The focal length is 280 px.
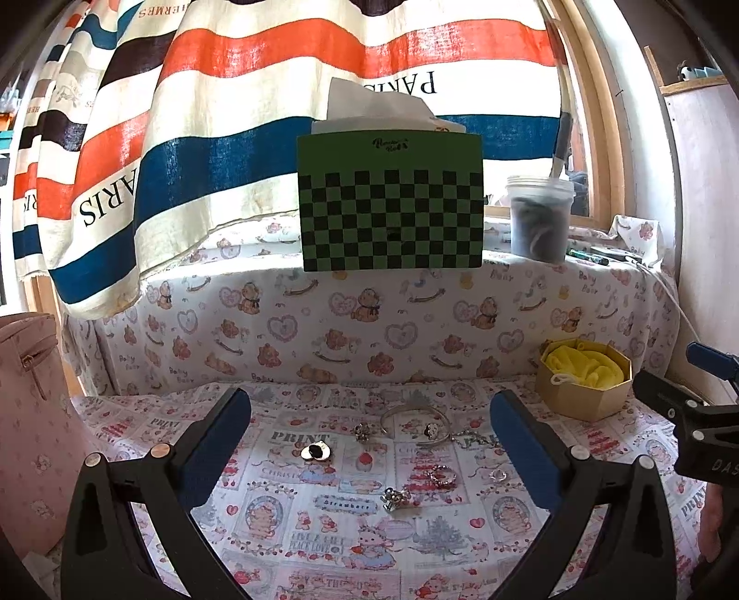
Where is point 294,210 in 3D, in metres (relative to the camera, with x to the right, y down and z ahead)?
(-0.077, -0.102, 0.277)

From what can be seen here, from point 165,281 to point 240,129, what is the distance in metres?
0.209

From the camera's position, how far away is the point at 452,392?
29.8 centimetres

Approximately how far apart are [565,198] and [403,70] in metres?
0.268

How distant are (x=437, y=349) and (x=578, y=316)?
0.643 ft

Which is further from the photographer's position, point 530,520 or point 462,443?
point 462,443

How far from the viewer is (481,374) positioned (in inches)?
12.66

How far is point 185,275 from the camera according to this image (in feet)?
0.980

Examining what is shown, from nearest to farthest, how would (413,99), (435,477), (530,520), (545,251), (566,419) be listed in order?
(530,520), (435,477), (566,419), (413,99), (545,251)

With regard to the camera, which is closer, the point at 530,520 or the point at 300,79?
the point at 530,520

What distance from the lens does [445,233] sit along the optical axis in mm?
249

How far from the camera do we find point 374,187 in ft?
0.772

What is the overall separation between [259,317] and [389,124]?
0.244 meters

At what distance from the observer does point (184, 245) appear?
212 mm

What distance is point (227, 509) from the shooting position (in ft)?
0.495

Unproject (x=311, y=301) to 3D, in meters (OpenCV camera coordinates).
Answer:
(-0.060, -0.008, 0.297)

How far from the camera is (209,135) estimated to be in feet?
0.740

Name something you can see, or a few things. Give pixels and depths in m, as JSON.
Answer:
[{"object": "octagonal gold box", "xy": [584, 383], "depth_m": 0.221}, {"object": "striped curtain", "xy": [208, 115], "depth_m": 0.212}, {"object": "plastic tub", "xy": [539, 216], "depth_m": 0.279}, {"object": "round pendant", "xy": [317, 452], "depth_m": 0.212}, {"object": "small dark charm", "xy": [361, 431], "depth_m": 0.240}, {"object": "green checked tissue box", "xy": [390, 203], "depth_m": 0.240}]
